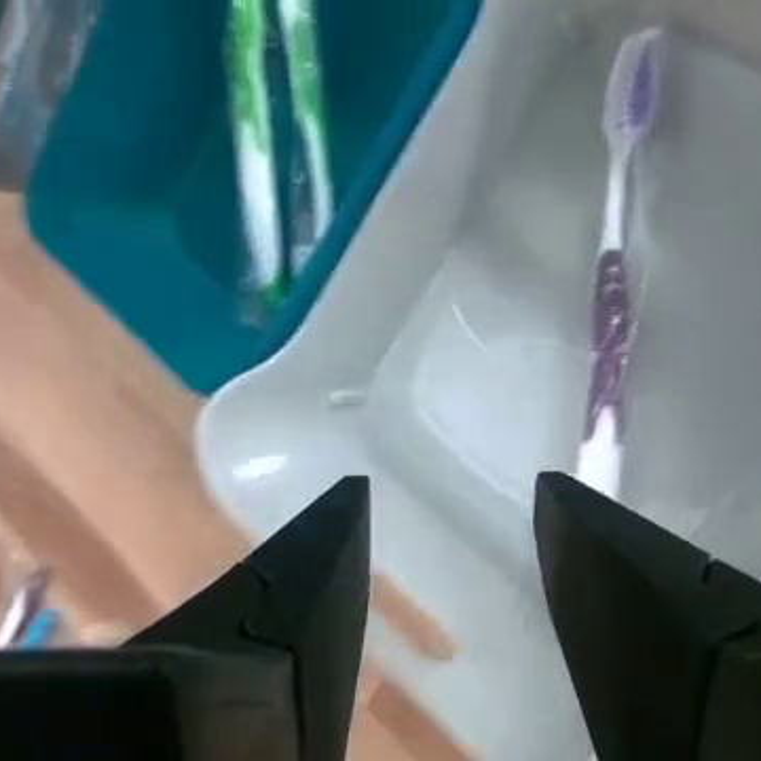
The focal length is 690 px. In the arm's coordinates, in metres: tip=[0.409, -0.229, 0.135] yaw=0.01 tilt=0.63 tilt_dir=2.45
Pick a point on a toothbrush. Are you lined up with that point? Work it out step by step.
Toothbrush: at (630, 87)
Where the gripper would land if lowered straight down: (617, 451)
Error right in the picture ≈ 0.006 m
Error up in the picture ≈ 0.112 m
Picture right, in the arm's axes = (cos(yaw), sin(yaw)) = (cos(0.01), sin(0.01)) = (1.000, 0.010)
Picture up, in the arm's axes = (-sin(yaw), cos(yaw)) = (-0.010, 1.000)
Move = error right · picture right + error up · picture up = 0.006 · (1.000, 0.010) + 0.112 · (-0.010, 1.000) = (0.005, 0.112) m
New position = tip + move = (0.409, -0.229) + (0.005, 0.112) = (0.414, -0.117) m
Length of the move = √(0.005² + 0.112²) = 0.112 m
Lined up (within 0.02 m)? 0.112 ≥ 0.02, so no
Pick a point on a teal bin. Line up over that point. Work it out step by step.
Teal bin: at (134, 189)
Where the gripper would land if lowered straight down: (617, 451)
Error right in the picture ≈ -0.190 m
Error up in the picture ≈ 0.104 m
Picture right, in the arm's axes = (cos(yaw), sin(yaw)) = (cos(0.01), sin(0.01)) = (1.000, 0.010)
Picture up, in the arm's axes = (-sin(yaw), cos(yaw)) = (-0.010, 1.000)
Move = error right · picture right + error up · picture up = -0.190 · (1.000, 0.010) + 0.104 · (-0.010, 1.000) = (-0.191, 0.102) m
New position = tip + move = (0.409, -0.229) + (-0.191, 0.102) = (0.218, -0.127) m
Length of the move = √((-0.191)² + 0.102²) = 0.217 m
Lined up before the move (within 0.02 m)? 0.217 ≥ 0.02, so no
